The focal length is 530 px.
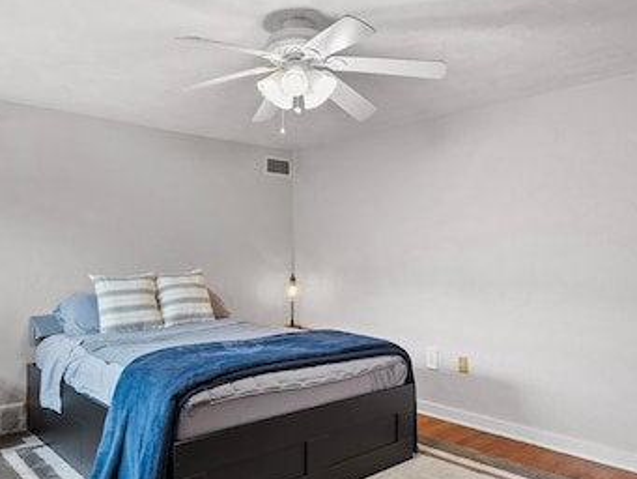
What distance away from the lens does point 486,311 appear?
3942mm

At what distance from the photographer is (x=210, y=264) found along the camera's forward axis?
4.83 m

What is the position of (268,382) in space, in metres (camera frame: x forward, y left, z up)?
(2.52, 0.25, -0.69)

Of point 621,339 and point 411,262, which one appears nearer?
point 621,339

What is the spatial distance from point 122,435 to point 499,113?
318 cm

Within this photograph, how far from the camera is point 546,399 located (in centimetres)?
362

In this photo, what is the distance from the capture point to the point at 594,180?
3.45 metres

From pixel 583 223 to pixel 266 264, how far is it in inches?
112

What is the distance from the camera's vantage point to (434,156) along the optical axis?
4257 millimetres

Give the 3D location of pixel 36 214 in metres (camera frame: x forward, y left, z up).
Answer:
(3.79, 2.08, 0.18)

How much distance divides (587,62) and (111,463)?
326cm

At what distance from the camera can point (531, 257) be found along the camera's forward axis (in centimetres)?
372

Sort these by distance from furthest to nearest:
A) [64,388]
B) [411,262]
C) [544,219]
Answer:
[411,262] > [544,219] > [64,388]

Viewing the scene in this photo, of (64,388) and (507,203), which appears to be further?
(507,203)

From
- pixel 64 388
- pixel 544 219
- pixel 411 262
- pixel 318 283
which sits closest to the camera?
pixel 64 388

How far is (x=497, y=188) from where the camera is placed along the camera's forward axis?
388 cm

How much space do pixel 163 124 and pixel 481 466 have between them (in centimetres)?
341

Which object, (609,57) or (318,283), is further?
(318,283)

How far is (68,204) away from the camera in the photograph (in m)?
3.96

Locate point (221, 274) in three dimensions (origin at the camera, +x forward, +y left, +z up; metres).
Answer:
(4.91, 0.92, -0.33)

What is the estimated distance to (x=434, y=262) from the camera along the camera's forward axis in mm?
4262

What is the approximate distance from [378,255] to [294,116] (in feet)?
4.55

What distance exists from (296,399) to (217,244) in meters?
2.51
